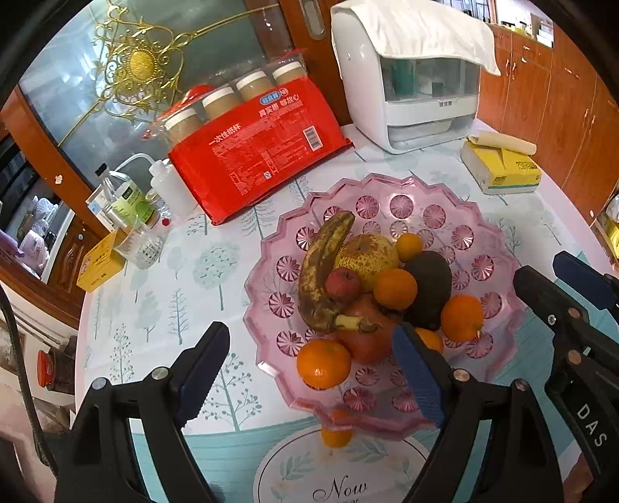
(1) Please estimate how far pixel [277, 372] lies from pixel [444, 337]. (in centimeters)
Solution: About 16.5 cm
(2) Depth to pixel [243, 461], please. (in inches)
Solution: About 7.6 in
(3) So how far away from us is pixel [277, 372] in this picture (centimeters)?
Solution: About 18.4 cm
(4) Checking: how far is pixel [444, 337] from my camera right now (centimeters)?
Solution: About 20.2 cm
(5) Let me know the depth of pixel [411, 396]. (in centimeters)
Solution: About 16.5 cm
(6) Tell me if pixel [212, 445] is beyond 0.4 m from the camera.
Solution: No
